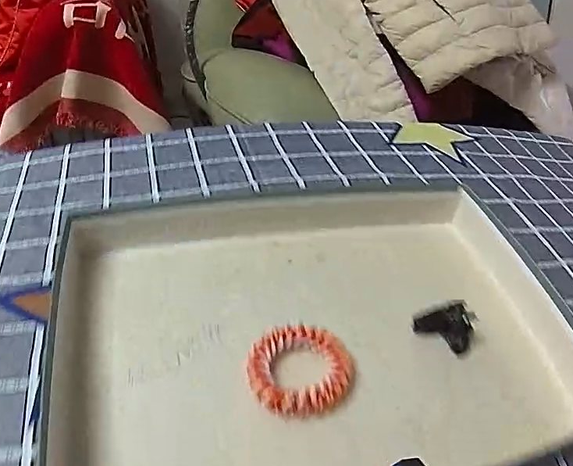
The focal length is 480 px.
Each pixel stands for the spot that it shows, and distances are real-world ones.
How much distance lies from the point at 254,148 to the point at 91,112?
1.756 ft

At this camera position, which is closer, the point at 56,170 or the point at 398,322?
the point at 398,322

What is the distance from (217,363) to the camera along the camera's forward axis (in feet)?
0.79

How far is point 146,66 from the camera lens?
0.86m

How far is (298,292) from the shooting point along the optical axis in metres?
0.29

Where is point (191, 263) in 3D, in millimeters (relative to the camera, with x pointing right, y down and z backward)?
(-60, 19, -302)

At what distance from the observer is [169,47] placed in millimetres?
1543

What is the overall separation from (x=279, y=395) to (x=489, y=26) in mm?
690

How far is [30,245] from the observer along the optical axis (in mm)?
308

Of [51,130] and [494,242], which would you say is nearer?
[494,242]

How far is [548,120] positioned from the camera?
0.79m

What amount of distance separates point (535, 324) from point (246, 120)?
0.52 m

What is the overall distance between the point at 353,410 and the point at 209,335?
8.7cm

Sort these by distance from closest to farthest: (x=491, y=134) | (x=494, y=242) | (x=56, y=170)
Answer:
(x=494, y=242) → (x=56, y=170) → (x=491, y=134)

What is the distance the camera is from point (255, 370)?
227 millimetres

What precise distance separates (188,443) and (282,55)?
806 millimetres

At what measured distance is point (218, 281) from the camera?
0.29 m

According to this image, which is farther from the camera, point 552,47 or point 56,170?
point 552,47

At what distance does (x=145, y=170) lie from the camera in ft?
1.31

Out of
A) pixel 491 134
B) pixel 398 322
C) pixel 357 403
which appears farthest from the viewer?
pixel 491 134

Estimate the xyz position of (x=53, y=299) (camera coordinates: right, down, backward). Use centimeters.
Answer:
(-11.9, 3.2, -22.5)

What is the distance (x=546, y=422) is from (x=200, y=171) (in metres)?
0.32

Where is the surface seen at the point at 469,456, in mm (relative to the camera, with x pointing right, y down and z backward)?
(96, 104, -210)
